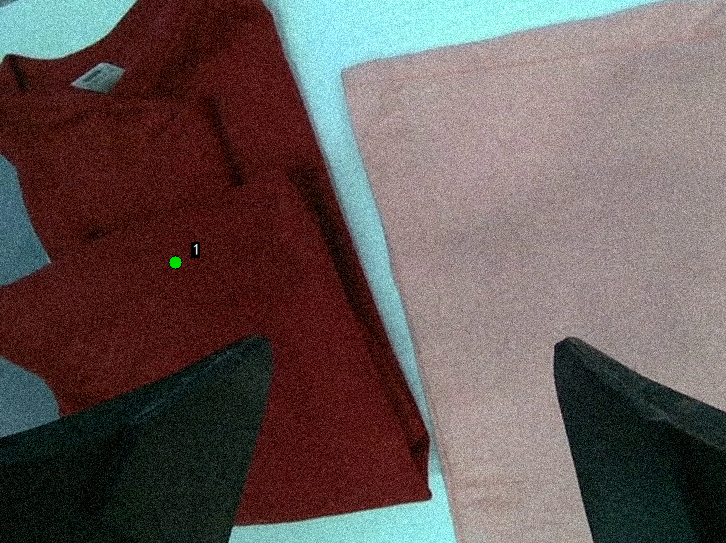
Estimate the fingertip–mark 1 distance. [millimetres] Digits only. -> 168
